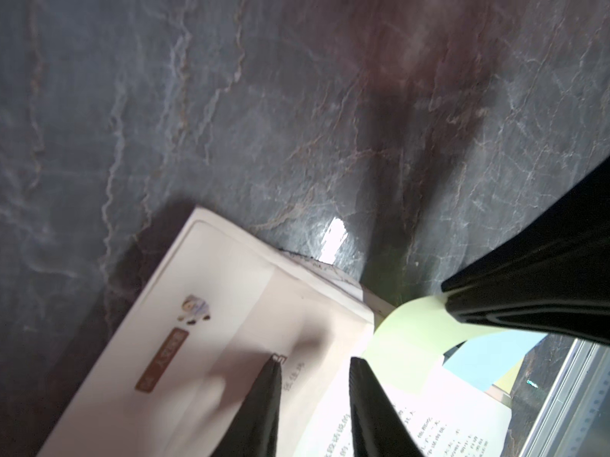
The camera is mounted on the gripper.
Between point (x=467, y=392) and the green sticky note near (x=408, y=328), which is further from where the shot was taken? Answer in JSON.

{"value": "point (x=467, y=392)"}

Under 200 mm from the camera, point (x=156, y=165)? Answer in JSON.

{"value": true}

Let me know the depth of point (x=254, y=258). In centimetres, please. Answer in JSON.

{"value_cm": 9.0}

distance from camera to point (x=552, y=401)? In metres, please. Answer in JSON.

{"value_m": 0.235}

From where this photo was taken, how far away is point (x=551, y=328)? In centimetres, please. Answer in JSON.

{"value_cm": 8.6}

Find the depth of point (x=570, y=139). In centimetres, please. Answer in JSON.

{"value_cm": 15.6}

